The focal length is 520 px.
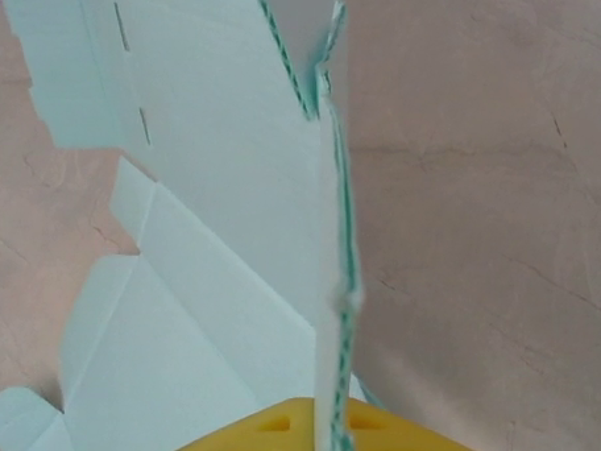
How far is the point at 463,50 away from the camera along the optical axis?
0.29 meters

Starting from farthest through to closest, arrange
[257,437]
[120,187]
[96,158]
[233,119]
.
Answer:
[96,158], [120,187], [233,119], [257,437]

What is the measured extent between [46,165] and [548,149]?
336 mm

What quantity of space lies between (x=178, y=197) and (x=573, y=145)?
0.19m

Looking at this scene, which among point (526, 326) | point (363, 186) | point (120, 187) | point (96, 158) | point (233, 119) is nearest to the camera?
point (233, 119)

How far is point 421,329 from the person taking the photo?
23.5cm

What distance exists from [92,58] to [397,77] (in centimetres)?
16.6

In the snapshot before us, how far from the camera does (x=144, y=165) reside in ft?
0.87

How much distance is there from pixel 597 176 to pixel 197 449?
0.23 metres

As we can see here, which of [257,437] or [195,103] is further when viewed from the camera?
[195,103]

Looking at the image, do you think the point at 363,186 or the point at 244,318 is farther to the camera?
the point at 363,186

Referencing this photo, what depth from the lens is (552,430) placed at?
19.9 centimetres

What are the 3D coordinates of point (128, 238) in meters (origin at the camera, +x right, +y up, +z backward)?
(-0.107, -0.008, -0.323)

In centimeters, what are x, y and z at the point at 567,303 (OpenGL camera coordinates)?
(11.4, -3.4, -21.7)

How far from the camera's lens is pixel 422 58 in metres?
0.30

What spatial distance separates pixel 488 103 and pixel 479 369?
0.14 metres

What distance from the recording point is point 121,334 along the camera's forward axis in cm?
27.1

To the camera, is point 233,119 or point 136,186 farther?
point 136,186

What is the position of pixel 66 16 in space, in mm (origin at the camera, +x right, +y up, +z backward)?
(-105, 94, -234)

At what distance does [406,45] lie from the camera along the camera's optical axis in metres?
0.31

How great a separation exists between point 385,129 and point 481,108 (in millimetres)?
52

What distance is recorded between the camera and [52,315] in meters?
0.32

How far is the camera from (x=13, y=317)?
0.33 m
